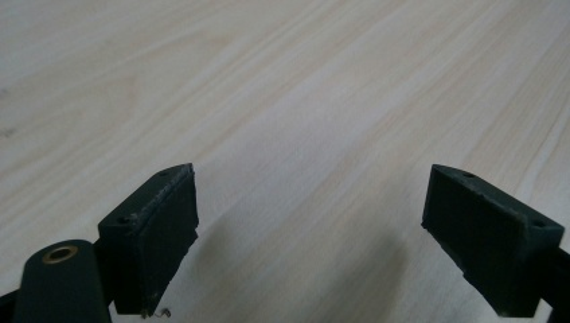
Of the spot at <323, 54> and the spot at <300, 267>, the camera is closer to the spot at <300, 267>.
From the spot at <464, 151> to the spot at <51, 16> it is 0.242 m.
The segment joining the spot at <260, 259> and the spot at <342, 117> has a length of 0.075 m.
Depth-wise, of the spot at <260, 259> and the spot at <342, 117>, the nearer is the spot at <260, 259>.
